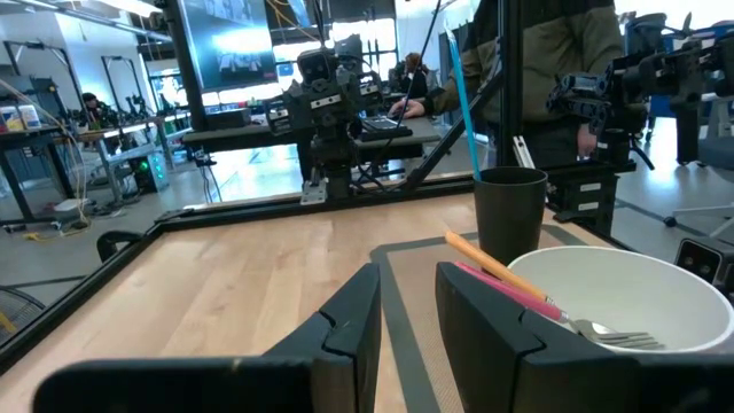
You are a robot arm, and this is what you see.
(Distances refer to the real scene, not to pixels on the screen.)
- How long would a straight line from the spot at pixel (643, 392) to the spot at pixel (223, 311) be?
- Roughly 18.5 inches.
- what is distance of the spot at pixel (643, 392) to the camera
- Roughly 1.4 inches.
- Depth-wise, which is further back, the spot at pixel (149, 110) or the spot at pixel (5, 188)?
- The spot at pixel (149, 110).
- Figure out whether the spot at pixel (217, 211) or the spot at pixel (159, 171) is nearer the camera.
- The spot at pixel (217, 211).
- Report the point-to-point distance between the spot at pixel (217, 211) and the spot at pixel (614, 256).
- Roughly 28.4 inches.
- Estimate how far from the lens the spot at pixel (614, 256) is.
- Roughly 13.4 inches.
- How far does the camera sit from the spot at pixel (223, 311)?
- Roughly 17.6 inches.
